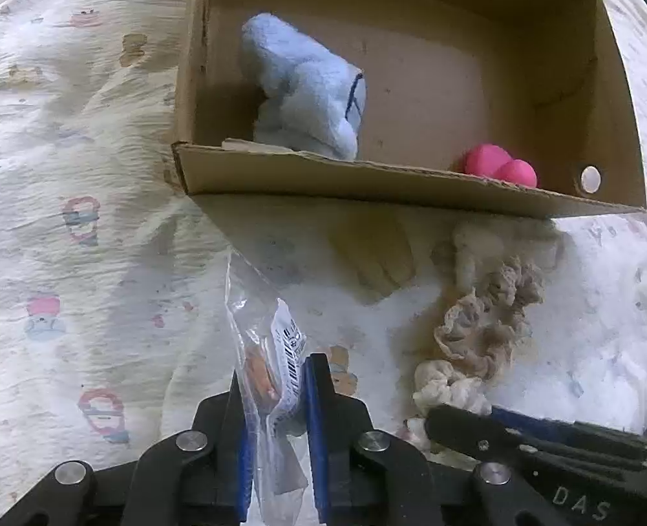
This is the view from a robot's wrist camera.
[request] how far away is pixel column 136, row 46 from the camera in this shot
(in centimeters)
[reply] Roughly 21.8 cm
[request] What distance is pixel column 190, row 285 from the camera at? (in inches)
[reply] Roughly 7.0 in
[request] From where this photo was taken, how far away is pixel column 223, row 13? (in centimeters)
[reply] Roughly 21.5 cm
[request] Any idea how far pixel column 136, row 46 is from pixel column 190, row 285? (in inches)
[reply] Roughly 6.8 in
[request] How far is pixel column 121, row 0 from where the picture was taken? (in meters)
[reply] Roughly 0.224 m
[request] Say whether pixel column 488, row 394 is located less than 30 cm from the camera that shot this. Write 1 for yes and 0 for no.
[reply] 1
